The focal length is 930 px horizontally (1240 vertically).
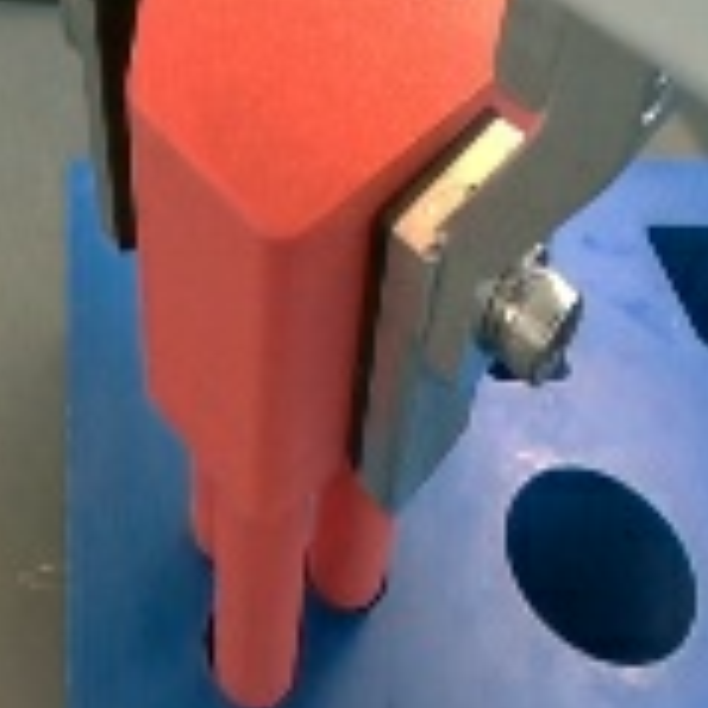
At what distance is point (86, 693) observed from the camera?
17.2 cm

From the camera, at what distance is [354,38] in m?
0.132

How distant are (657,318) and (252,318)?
0.178 metres

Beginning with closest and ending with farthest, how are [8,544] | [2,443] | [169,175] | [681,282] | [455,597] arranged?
[169,175], [455,597], [8,544], [2,443], [681,282]

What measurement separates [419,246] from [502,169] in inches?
0.49

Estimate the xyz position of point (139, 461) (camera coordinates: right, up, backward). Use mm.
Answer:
(-49, -18, -209)

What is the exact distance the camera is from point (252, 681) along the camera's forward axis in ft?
0.561

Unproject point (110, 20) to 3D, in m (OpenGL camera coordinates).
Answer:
(-0.039, 0.039, -0.148)

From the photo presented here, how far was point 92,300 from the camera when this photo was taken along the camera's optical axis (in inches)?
9.31

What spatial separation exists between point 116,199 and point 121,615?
0.211 feet

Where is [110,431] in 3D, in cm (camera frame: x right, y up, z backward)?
(-5.7, -1.3, -21.2)

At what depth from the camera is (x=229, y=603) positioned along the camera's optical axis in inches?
6.43

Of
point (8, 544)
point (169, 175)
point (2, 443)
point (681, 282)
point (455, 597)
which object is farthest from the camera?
point (681, 282)

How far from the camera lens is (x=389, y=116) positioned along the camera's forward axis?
12.6 cm

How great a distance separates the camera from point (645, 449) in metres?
0.241

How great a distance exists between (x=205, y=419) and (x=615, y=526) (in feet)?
0.432

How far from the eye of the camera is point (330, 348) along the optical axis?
13.3 cm

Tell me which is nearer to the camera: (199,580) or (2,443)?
(199,580)

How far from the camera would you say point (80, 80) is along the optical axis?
0.390m

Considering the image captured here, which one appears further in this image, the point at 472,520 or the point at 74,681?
the point at 472,520

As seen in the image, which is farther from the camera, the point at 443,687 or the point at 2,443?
the point at 2,443

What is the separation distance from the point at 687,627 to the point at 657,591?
0.017 m

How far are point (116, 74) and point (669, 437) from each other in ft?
0.518
